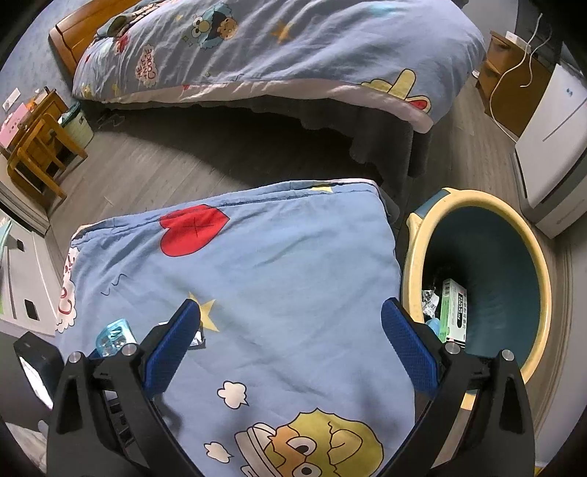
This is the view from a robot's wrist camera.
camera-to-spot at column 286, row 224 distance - 24 cm
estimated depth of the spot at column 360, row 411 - 16 cm
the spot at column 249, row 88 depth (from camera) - 34 cm
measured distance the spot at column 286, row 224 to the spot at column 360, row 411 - 21 cm
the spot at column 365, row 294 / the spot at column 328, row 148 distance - 51 cm
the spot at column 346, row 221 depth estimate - 24 cm
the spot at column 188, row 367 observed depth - 19 cm
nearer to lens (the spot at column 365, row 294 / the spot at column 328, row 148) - the spot at column 365, row 294
